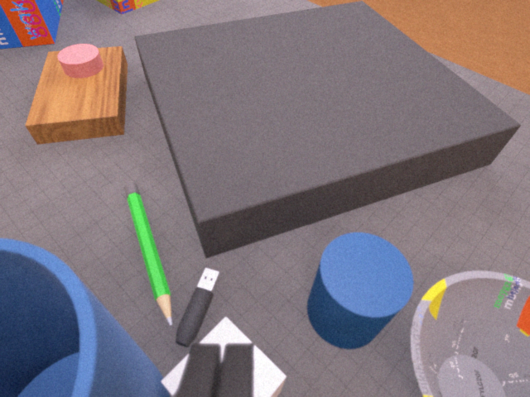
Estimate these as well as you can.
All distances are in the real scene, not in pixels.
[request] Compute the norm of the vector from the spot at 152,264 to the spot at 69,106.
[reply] roughly 0.153 m
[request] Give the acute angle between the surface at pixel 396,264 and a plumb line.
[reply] roughly 90°
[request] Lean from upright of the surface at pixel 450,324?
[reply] roughly 33°
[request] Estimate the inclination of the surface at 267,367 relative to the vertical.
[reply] roughly 90°
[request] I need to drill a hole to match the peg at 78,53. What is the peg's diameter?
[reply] roughly 0.032 m
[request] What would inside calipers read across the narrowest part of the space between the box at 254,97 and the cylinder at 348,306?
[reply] roughly 0.037 m
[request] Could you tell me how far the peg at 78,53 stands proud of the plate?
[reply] roughly 0.013 m
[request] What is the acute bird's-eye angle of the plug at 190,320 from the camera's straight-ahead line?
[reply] roughly 15°
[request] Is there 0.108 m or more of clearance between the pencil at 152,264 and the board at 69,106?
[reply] no
